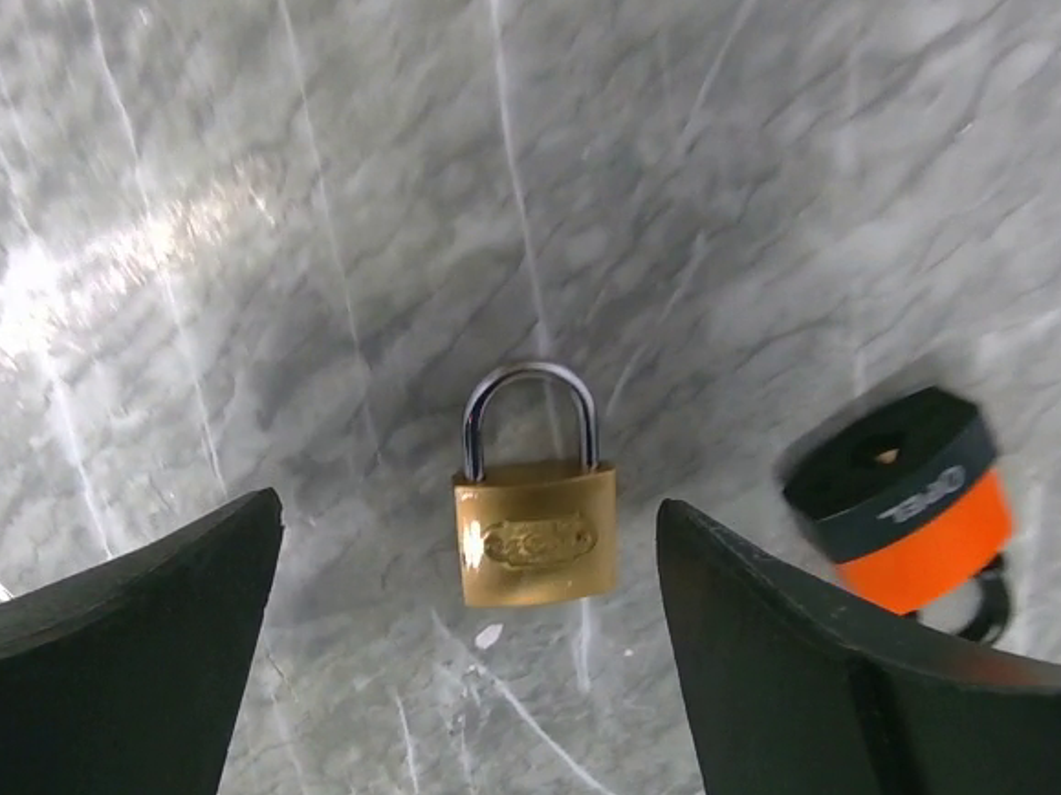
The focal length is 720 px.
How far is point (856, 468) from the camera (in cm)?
16.5
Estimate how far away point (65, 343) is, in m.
0.147
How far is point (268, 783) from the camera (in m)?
0.188
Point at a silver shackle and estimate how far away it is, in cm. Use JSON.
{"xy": [532, 367], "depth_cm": 16.1}
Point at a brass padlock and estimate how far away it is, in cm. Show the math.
Pixel: (537, 522)
Opposite edges: (531, 361), (538, 603)
Size in pixels = √((538 - 531)² + (603 - 361)²) = 242 px
Physical size ≈ 5.6 cm
Depth = focal length × physical size / size in pixels = 720 × 5.6 / 242 = 16.7 cm
